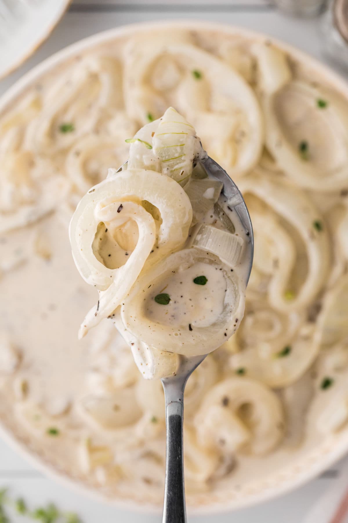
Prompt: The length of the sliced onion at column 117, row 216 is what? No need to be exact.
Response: 0.06 m

